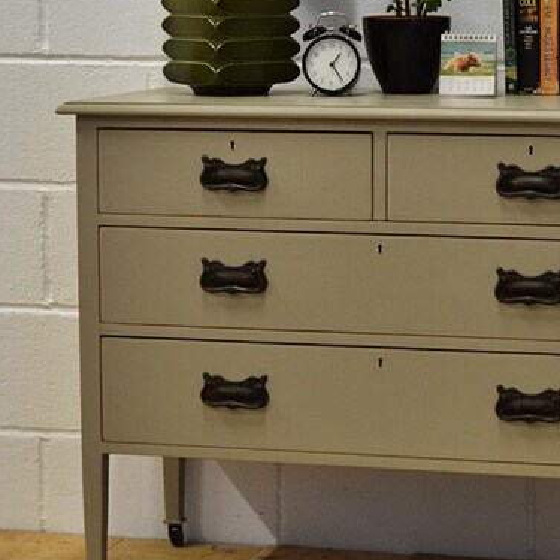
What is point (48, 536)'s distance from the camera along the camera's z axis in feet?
11.3

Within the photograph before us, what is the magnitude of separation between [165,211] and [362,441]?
47cm

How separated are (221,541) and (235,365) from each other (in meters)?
0.62

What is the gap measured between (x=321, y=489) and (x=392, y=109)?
88cm

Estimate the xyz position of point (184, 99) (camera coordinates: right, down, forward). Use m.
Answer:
(-0.15, -0.29, 2.93)

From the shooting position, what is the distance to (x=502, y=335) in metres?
2.75

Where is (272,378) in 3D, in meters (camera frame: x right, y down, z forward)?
(-0.01, 0.15, 2.85)

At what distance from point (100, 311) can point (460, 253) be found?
590 mm

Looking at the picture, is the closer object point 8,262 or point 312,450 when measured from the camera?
point 312,450

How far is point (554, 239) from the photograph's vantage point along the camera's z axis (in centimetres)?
271

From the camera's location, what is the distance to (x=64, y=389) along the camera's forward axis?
3417 mm

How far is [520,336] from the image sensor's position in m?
2.74

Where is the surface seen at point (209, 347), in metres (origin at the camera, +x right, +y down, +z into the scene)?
(-0.11, 0.11, 2.87)

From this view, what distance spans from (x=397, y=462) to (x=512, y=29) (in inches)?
29.8

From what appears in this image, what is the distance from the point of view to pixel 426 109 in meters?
2.71

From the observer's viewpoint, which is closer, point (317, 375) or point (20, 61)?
point (317, 375)

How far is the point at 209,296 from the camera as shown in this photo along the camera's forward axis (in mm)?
2862

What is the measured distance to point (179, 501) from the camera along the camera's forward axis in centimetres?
335

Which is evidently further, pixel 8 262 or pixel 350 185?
pixel 8 262

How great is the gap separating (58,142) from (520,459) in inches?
43.4

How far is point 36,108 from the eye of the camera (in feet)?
11.0
